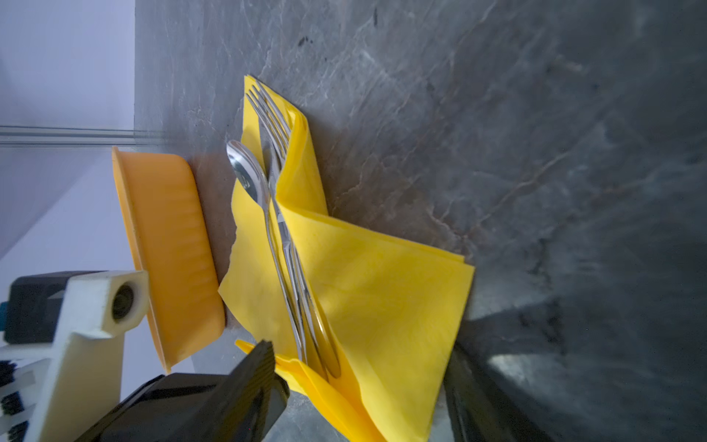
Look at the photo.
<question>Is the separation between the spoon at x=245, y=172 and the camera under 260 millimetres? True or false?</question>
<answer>true</answer>
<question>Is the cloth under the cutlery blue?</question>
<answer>No, the cloth is yellow.</answer>
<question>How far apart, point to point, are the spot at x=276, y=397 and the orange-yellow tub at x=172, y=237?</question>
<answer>Straight line: 209 millimetres.</answer>
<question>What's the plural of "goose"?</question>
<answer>Geese</answer>
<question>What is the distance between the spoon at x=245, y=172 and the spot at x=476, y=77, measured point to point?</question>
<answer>approx 142 millimetres</answer>
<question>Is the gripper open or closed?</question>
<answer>The gripper is open, with a gap between its dark fingers.</answer>
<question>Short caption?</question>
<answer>Cutlery on a folded yellow cloth</answer>
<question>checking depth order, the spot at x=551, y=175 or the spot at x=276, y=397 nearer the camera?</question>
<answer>The spot at x=551, y=175 is nearer the lens.</answer>
